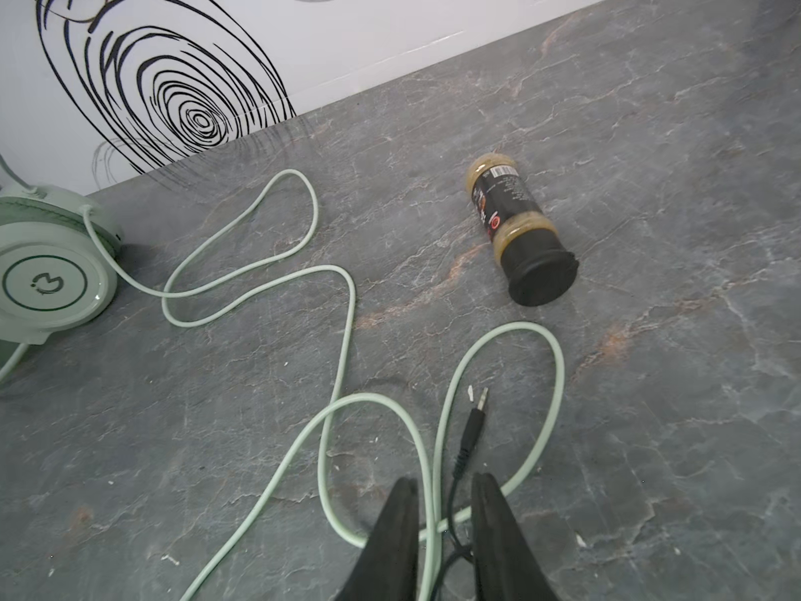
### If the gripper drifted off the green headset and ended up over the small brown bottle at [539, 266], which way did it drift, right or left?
right

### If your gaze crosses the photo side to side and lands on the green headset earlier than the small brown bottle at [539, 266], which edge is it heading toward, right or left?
right

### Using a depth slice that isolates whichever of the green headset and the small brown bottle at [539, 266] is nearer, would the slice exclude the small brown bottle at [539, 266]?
no

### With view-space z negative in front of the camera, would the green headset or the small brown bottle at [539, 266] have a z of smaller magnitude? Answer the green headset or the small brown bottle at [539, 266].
the small brown bottle

